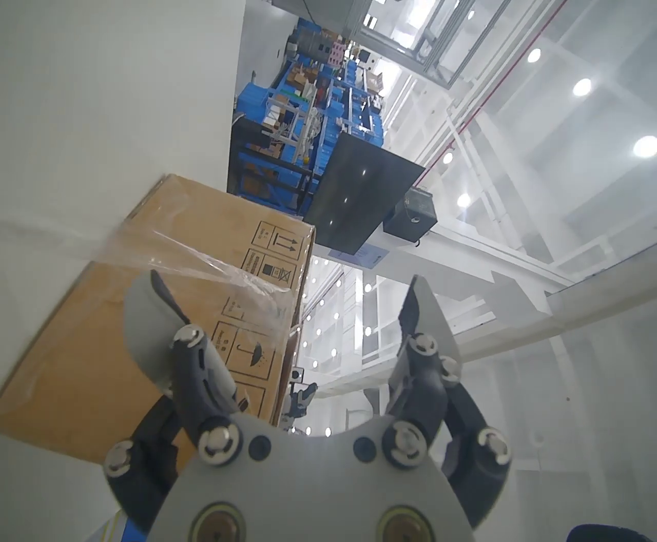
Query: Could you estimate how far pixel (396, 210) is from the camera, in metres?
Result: 3.353 metres
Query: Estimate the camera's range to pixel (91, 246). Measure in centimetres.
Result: 17.1 centimetres
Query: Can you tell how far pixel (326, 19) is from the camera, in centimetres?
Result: 215.6 centimetres
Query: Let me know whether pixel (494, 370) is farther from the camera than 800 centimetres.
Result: nope
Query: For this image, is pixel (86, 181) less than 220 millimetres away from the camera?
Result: yep
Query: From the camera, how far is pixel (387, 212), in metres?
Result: 2.548 metres
